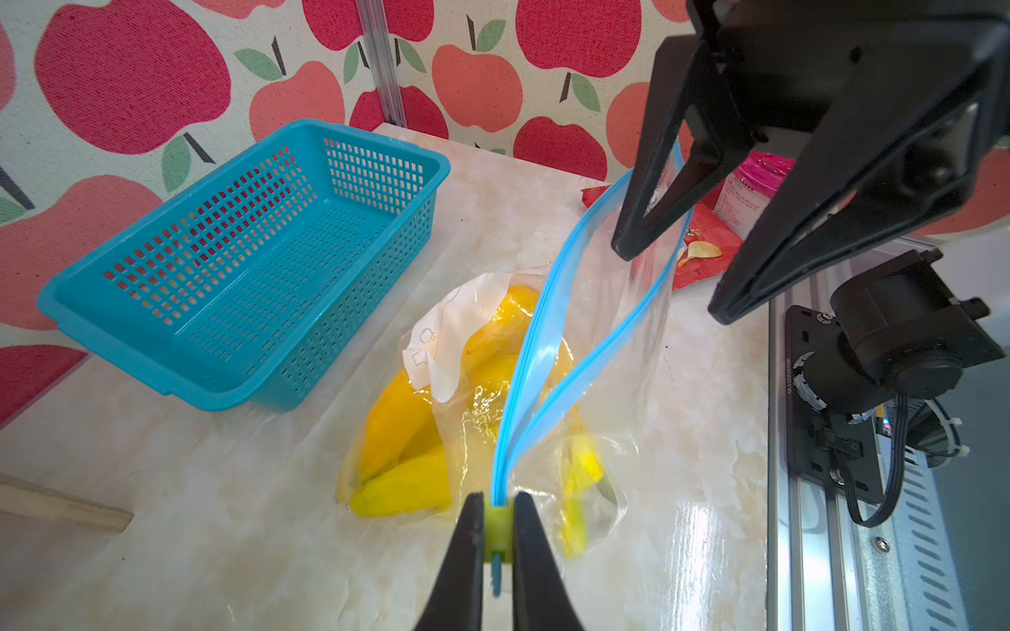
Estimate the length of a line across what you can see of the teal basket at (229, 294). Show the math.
Physical size: about 36.4 cm
Opposite edges: (143, 382), (343, 126)
Size in the image = sqrt((343 - 143)^2 + (382 - 126)^2) = 325 px
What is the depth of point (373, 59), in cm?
67.7
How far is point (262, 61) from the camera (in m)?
0.52
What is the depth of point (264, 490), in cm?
32.4
